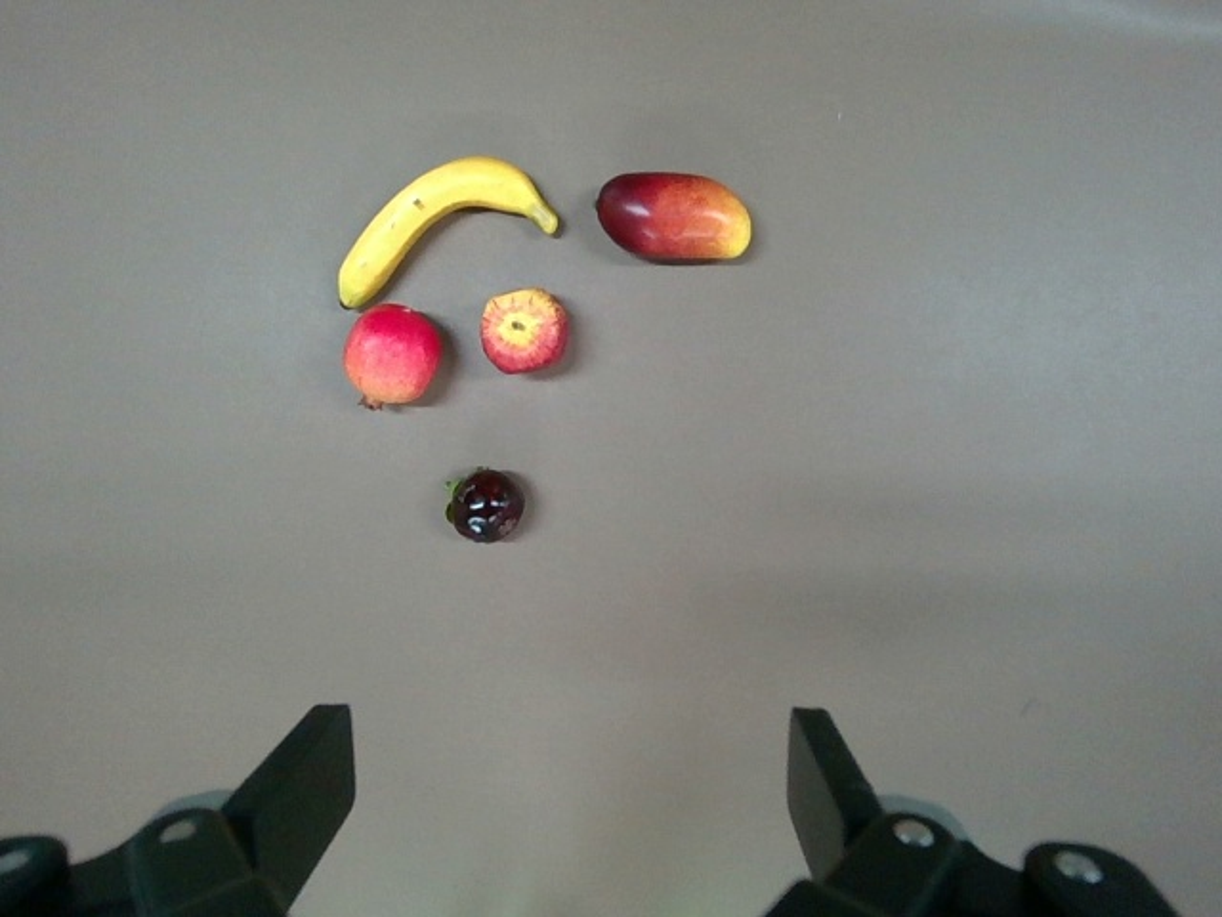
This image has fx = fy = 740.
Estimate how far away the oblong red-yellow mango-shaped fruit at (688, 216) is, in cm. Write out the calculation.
Real size ≈ 11.7 cm
Opposite edges: (598, 216), (749, 216)
Size in the image = 749 − 598 = 151 px
Depth = focal length × real size / size in the image = 740 × 11.7 / 151 = 57.3 cm
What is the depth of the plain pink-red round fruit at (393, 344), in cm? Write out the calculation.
Real size ≈ 7.8 cm
Opposite edges: (393, 304), (393, 404)
Size in the image = 404 − 304 = 100 px
Depth = focal length × real size / size in the image = 740 × 7.8 / 100 = 57.7 cm
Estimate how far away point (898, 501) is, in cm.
62.7
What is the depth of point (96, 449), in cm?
65.6
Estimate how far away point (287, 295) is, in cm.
63.3
